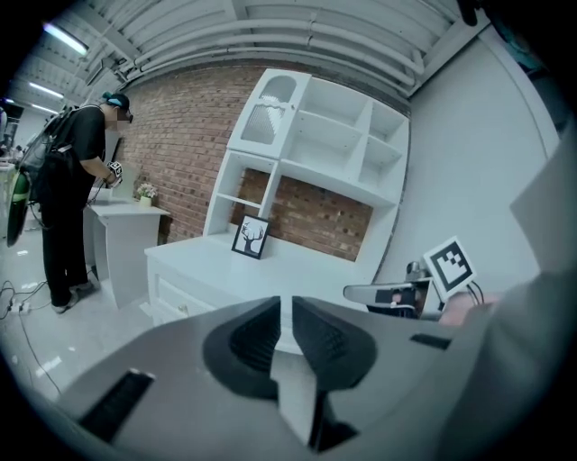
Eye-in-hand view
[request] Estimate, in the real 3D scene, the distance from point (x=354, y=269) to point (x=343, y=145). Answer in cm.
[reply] approximately 86.9 cm
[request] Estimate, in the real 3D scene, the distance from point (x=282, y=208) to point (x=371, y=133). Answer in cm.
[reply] approximately 92.4 cm
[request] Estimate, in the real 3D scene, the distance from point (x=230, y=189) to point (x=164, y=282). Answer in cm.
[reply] approximately 62.3 cm
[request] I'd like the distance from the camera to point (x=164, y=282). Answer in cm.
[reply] approximately 35.6 cm
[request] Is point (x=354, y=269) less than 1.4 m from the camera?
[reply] yes
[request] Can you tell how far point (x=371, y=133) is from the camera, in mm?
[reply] approximately 825 mm
